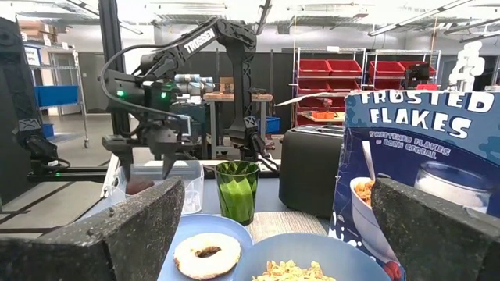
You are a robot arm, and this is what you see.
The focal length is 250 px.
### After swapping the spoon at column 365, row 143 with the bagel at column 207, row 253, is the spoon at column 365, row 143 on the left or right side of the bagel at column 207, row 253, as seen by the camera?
Left.

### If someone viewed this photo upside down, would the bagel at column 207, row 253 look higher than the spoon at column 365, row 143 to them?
Yes.

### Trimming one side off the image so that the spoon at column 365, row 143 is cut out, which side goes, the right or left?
Right.

